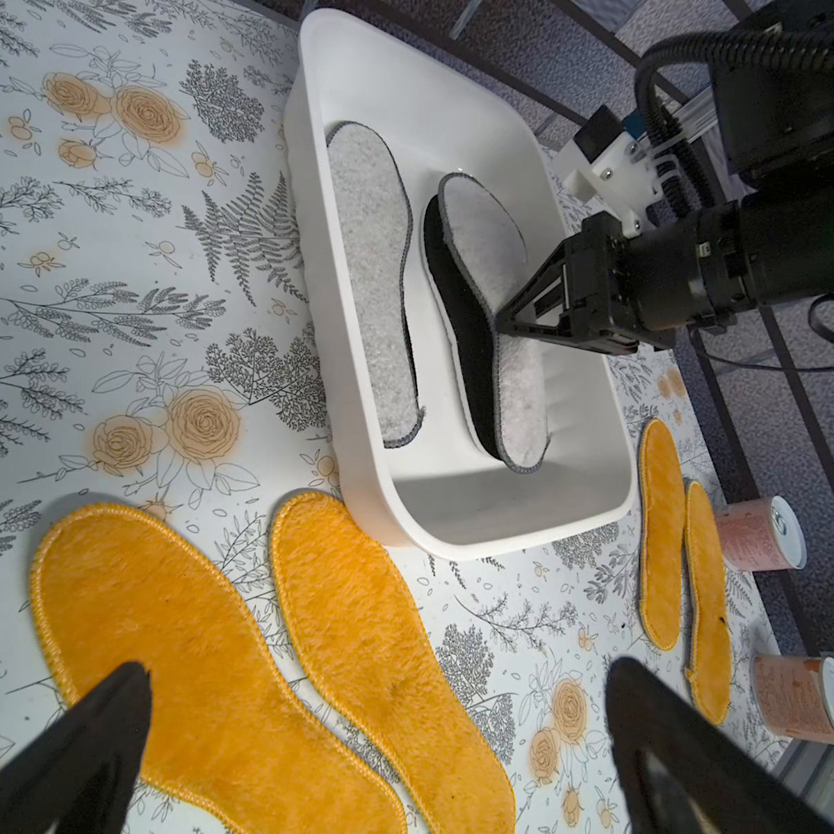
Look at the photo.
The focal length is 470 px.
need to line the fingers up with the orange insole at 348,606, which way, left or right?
Hmm, left.
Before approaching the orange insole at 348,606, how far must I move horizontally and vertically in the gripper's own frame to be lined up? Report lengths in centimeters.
Shift 1.3 centimeters to the left and 13.1 centimeters down.
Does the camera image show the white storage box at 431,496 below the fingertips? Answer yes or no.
No.
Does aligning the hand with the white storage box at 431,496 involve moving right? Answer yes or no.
yes
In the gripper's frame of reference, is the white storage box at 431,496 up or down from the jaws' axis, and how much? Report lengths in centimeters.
You'd move 11.1 centimeters down.
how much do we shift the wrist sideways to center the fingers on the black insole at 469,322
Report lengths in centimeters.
Roughly 8.0 centimeters to the right.
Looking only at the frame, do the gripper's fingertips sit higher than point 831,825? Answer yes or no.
Yes.
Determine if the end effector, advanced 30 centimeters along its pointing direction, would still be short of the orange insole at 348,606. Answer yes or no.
no
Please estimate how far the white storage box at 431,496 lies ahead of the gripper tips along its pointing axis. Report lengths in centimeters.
The white storage box at 431,496 is 21.1 centimeters ahead.
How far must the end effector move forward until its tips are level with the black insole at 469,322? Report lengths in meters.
It's 0.308 meters.
